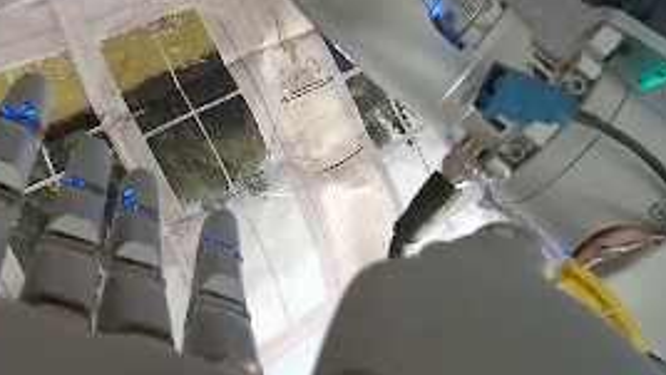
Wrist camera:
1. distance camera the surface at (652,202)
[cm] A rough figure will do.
22 cm
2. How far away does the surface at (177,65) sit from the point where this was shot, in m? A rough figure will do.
0.70 m
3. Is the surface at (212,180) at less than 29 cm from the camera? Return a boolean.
False
